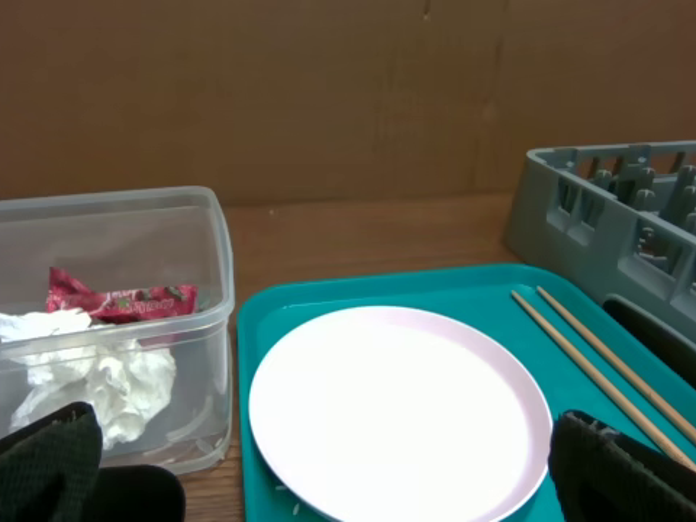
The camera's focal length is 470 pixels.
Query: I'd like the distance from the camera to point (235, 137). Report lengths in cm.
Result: Approximately 56.5 cm.
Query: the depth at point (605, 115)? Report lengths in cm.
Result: Around 64.7 cm.
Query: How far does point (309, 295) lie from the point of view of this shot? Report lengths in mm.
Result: I'd estimate 416 mm.
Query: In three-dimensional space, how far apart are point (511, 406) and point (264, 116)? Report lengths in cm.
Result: My estimate is 42.0 cm.
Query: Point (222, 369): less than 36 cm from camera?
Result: Yes.
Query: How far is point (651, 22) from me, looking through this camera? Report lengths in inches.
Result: About 23.6 in from the camera.
